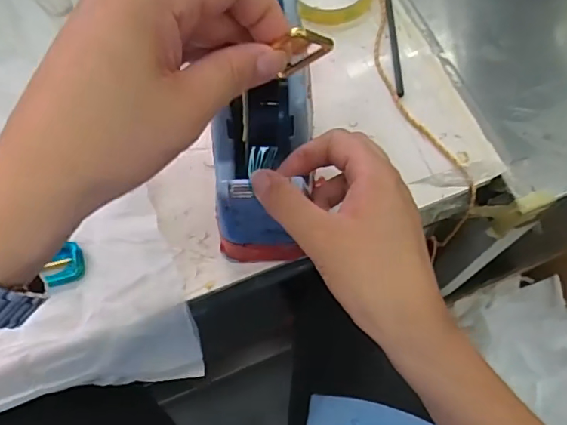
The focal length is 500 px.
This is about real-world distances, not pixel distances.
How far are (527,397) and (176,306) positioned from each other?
0.693 metres

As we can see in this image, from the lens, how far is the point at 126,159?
211mm

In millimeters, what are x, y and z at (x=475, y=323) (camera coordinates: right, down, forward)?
(322, 187, 840)

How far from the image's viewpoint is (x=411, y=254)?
280 millimetres

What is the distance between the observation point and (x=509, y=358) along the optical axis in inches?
31.33

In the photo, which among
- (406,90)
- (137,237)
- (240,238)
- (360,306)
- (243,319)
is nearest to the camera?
(360,306)

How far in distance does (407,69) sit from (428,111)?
0.149 feet

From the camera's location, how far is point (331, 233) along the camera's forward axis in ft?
0.924

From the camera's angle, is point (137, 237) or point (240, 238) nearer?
point (240, 238)

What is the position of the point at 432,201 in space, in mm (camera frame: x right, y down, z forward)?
(124, -9, 423)

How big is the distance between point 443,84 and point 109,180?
1.129 feet

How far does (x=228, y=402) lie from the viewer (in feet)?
3.477

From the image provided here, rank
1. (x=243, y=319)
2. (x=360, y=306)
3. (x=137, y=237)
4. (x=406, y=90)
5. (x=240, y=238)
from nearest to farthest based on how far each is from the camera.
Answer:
(x=360, y=306)
(x=240, y=238)
(x=137, y=237)
(x=406, y=90)
(x=243, y=319)

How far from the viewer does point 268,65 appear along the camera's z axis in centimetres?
25.7

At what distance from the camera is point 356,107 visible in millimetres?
458

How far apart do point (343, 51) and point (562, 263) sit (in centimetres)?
65.3

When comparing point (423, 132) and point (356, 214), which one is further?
point (423, 132)

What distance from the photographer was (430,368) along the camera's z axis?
0.263 metres

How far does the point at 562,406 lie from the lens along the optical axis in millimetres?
785

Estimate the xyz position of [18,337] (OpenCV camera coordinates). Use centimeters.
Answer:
(-19.7, 9.3, 37.0)

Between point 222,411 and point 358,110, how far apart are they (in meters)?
0.817

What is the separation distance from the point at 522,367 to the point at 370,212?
2.120ft
